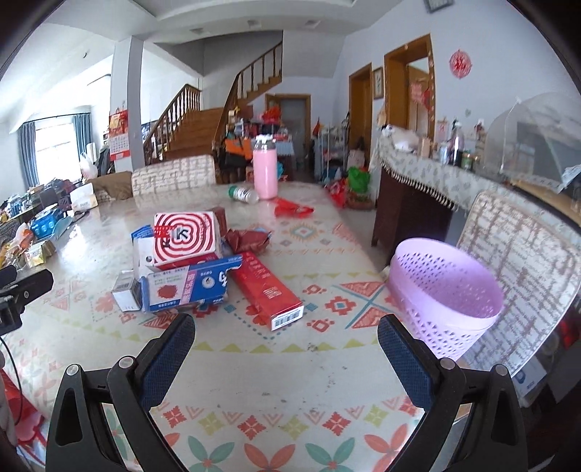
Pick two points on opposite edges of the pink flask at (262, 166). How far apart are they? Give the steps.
Actual span ~ 6.7 cm
Endpoints: (253, 167), (277, 166)
Apparent span = sqrt((277 - 253)**2 + (167 - 166)**2) = 24 px
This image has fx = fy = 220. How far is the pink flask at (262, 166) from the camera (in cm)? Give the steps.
Depth = focal length * actual span / apparent span = 220 * 6.7 / 24 = 61.4 cm
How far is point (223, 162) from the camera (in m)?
2.598
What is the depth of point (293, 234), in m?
0.430
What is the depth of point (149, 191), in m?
0.842
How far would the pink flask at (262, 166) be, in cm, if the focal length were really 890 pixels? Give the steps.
Depth = focal length * actual span / apparent span = 890 * 6.7 / 24 = 248.5 cm
